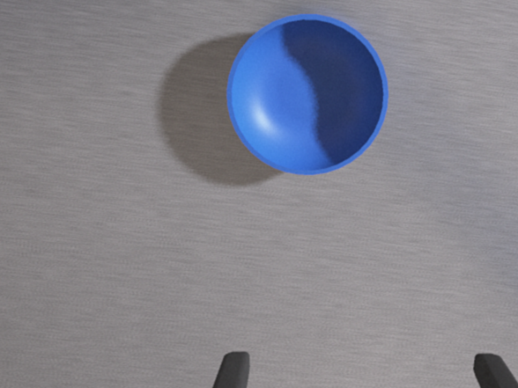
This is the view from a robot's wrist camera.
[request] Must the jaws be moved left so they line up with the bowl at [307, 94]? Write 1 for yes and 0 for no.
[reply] 1
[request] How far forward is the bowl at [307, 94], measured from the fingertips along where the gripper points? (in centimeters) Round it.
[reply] The bowl at [307, 94] is 27cm ahead.
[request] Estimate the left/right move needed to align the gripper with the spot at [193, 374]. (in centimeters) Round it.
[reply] Should be 10cm left.
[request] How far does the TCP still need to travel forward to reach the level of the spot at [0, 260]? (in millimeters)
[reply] Still 274mm.
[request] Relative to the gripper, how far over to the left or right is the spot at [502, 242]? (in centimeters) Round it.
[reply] Looks like 13cm right.
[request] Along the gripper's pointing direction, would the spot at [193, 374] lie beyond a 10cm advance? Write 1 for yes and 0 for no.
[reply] 1
